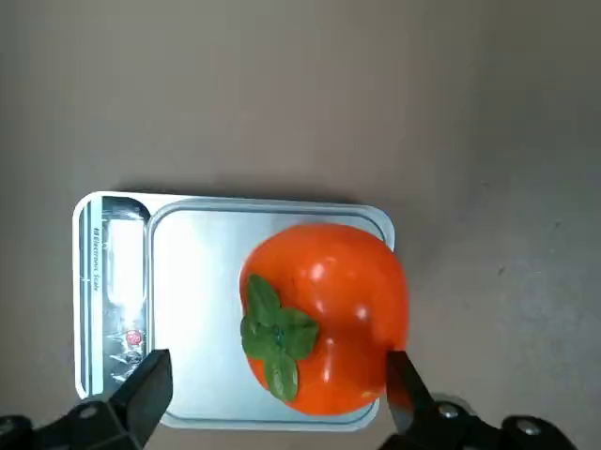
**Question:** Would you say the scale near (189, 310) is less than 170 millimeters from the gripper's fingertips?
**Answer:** Yes.

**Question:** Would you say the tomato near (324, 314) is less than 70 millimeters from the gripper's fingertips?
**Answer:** Yes.

